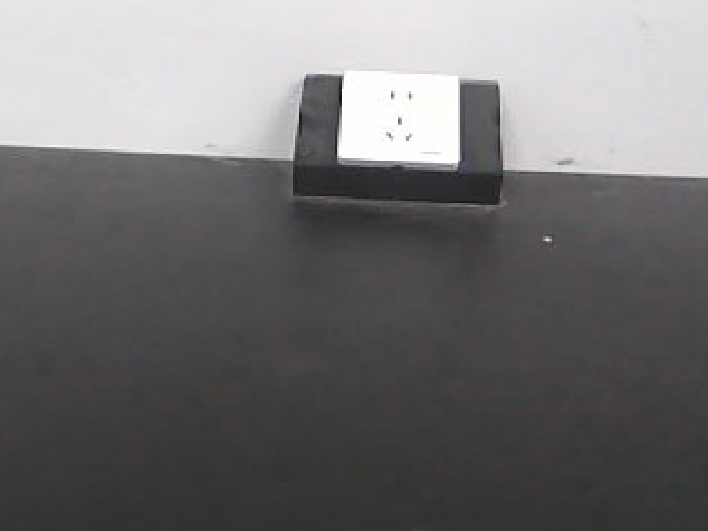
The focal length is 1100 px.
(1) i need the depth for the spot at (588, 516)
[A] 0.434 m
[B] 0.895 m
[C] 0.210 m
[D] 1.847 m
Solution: A
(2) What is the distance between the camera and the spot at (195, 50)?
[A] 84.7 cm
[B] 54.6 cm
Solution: A
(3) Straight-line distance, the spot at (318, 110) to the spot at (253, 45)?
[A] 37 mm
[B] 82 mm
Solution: B
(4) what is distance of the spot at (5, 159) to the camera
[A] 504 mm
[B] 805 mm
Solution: B
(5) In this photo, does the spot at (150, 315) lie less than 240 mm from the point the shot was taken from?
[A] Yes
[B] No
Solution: B
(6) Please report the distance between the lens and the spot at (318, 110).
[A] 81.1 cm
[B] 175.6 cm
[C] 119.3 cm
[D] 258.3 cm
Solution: A
